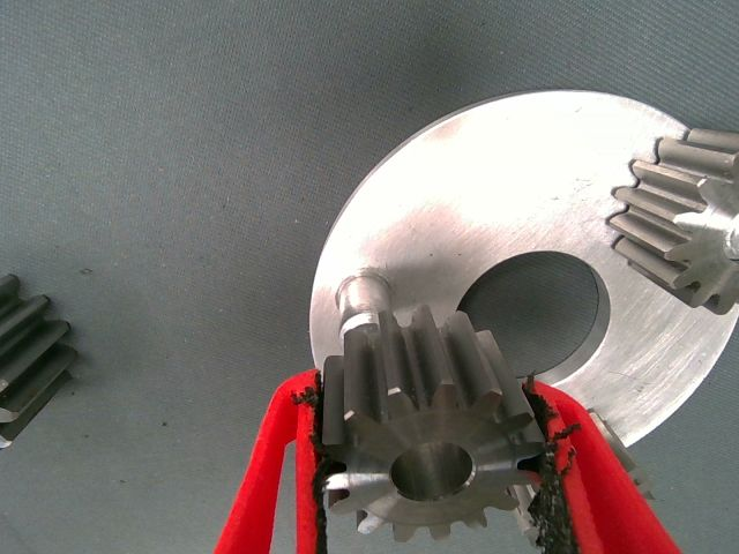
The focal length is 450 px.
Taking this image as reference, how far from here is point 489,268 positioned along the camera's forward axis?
0.461 feet

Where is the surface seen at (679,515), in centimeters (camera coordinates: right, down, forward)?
(13.5, 10.4, 19.9)

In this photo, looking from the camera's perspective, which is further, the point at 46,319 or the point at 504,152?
the point at 46,319

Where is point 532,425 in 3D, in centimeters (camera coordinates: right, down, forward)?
(2.8, 2.5, 8.0)

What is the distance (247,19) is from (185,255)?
6.7cm

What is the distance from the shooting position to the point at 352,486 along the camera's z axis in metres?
0.080

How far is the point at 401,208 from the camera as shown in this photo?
0.398 ft

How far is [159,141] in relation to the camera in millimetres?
121

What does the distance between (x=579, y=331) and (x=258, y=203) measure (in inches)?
4.46

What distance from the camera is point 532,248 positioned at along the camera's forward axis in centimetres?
13.1

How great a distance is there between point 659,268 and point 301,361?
110 millimetres

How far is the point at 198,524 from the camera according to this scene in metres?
0.182

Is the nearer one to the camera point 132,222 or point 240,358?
point 132,222

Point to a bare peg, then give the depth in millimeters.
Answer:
(360, 291), 122 millimeters

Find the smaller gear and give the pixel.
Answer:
(423,434)

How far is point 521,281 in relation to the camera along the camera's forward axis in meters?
0.145

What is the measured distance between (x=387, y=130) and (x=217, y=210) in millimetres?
54

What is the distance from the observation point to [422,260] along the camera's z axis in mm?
129

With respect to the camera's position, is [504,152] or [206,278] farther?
[206,278]
